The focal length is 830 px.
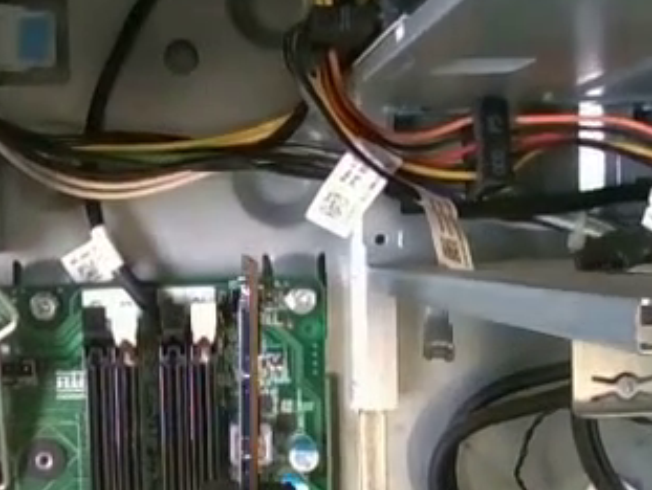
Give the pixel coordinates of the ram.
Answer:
(252, 377)

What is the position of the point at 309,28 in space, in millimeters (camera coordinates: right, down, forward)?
(-4, -45, 177)

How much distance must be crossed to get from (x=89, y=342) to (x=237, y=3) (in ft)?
0.351

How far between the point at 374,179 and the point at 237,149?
43mm

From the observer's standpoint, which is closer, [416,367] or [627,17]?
[627,17]

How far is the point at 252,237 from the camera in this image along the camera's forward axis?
0.243 meters

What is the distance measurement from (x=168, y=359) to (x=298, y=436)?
0.044 m

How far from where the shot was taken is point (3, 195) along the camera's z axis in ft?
0.749

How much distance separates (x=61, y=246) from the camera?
0.760 ft

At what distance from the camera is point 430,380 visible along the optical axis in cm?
25.9

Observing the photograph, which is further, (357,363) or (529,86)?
(357,363)

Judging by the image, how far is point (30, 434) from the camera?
221 millimetres

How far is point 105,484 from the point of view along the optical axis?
220mm

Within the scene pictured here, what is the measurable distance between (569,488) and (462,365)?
0.052 m

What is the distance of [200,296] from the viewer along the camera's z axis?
22.6 cm

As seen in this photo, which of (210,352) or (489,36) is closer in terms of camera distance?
(489,36)

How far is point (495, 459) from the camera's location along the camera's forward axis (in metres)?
0.264

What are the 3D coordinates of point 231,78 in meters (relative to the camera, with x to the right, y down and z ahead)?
(-0.028, -0.048, 0.241)
